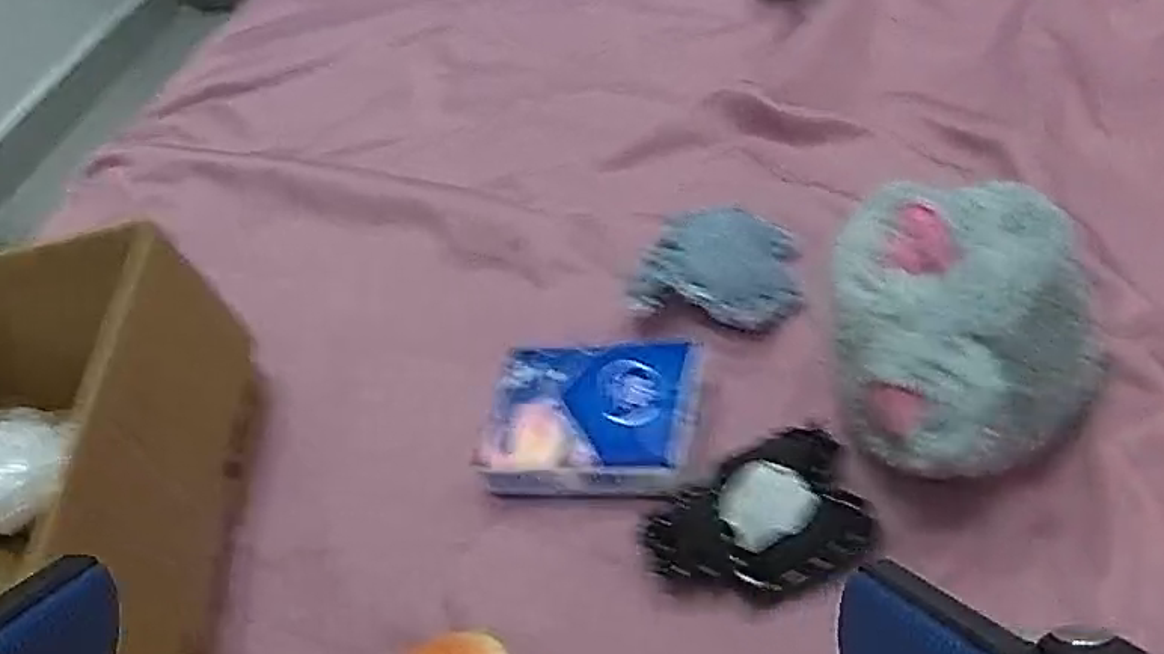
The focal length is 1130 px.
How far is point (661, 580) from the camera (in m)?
0.332
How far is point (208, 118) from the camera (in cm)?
61.6
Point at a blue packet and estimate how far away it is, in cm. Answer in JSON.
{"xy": [593, 419], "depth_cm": 36.0}
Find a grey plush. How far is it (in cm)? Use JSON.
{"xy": [964, 348], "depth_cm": 28.3}
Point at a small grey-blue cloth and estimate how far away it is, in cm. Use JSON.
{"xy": [716, 268], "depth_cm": 39.0}
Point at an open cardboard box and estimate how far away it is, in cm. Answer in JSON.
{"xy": [174, 388], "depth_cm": 38.3}
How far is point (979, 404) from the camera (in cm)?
27.6
